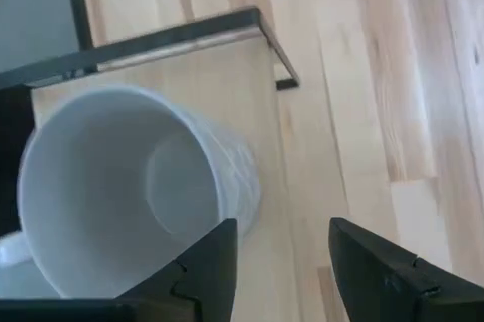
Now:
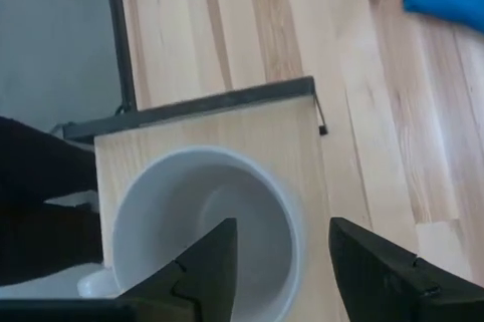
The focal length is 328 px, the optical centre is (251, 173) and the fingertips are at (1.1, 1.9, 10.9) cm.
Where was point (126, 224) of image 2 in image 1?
[36, 178]
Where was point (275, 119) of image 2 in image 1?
[225, 65]
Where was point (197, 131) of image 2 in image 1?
[140, 81]
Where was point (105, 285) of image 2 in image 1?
[20, 248]
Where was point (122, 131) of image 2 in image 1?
[63, 82]
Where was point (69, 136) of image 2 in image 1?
[0, 87]
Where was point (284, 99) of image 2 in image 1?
[234, 40]
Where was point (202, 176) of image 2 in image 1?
[133, 126]
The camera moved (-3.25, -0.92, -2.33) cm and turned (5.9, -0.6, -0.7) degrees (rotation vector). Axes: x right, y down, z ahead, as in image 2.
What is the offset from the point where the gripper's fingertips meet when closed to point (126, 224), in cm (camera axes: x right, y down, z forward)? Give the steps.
Same point in image 1: (36, 178)
Lens distortion: small
Corrected for the turn = (36, 178) rotated by (-5.9, 0.6, 0.7) degrees = (39, 209)
Shift in x = 39 - 126 = -87 px
Pixels from centre = 39 - 251 = -212 px
Depth = (focal length * move right - pixels from centre * move ahead) / shift = (328 * (-3.25) - (-212) * (-2.33)) / (-87) = (-1066 - 493.96) / (-87) = -1559.96 / (-87) = 17.9 cm
Right of the camera = (x - centre x) * depth / focal length = (126 - 251) * 17.9 / 328 = -6.8 cm
Down from the camera = (y - centre y) * depth / focal length = (224 - 173) * 17.9 / 328 = 2.8 cm
Offset = (right, down, depth) - fingertips = (-6.8, 2.8, 17.9) - (1.1, 1.9, 10.9) = (-7.9, 0.9, 7.0) cm
Between the fingers? no
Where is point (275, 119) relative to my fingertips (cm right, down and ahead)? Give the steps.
Same point in image 1: (225, 65)
Lens distortion: small
Corrected for the turn = (225, 65) rotated by (-5.9, 0.6, 0.7) degrees = (230, 101)
Shift in x = 230 - 275 = -45 px
Pixels from centre = 230 - 251 = -21 px
Depth = (focal length * move right - pixels from centre * move ahead) / shift = (328 * (-3.25) - (-21) * (-2.33)) / (-45) = (-1066 - 48.93) / (-45) = -1114.93 / (-45) = 24.8 cm
Right of the camera = (x - centre x) * depth / focal length = (275 - 251) * 24.8 / 328 = 1.8 cm
Down from the camera = (y - centre y) * depth / focal length = (119 - 173) * 24.8 / 328 = -4.1 cm
Offset = (right, down, depth) - fingertips = (1.8, -4.1, 24.8) - (1.1, 1.9, 10.9) = (0.7, -6.0, 13.9) cm
Between the fingers? no
